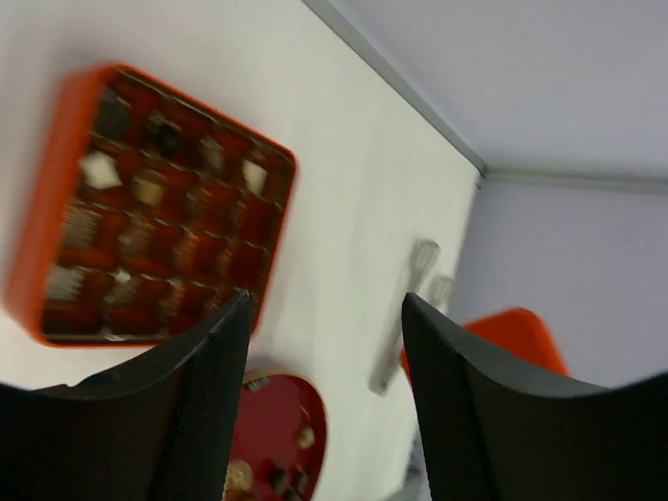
The camera is separated from the spot at pixel [365, 89] by 53.3 cm.
Seen from the camera, the spot at pixel [220, 157] lies at a depth of 33.7 cm.
The range from the camera to the spot at pixel [397, 113] is 60.2 cm.
The distance of the spot at pixel [220, 157] from the spot at pixel [397, 113] is about 34.7 cm.
